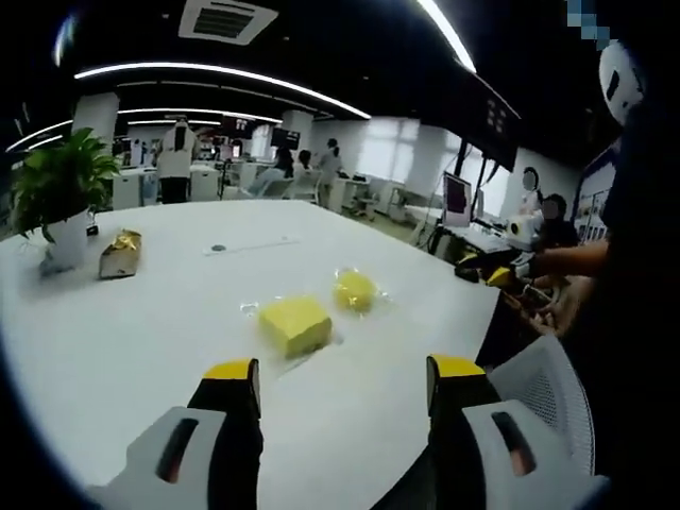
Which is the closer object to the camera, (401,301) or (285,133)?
(401,301)

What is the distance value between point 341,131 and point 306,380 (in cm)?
655.4

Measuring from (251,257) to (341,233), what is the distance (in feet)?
1.34

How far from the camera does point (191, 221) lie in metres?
0.66

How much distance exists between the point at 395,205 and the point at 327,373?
495.0 cm

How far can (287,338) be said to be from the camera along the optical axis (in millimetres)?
265

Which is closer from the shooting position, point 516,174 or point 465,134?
point 465,134

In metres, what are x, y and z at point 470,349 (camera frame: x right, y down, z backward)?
(0.241, 0.180, -0.357)

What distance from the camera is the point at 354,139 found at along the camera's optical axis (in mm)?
5488

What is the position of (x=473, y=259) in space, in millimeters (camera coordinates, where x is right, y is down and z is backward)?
(251, 9, -389)

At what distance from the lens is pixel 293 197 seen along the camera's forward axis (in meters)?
3.12

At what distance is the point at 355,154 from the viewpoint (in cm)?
552.6

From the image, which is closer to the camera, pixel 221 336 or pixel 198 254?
pixel 221 336

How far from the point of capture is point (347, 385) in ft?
0.84

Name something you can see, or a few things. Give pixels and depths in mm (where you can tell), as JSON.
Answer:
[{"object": "potted plant", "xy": [58, 191]}, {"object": "white table", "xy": [138, 329]}, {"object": "square block", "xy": [294, 324], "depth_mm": 288}, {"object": "small gold-wrapped package", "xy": [120, 255]}, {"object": "round block", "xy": [355, 289], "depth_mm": 413}]

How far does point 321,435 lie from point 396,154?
5496 mm

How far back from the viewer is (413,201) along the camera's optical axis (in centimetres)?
469.8

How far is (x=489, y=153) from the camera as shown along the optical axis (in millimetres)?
805
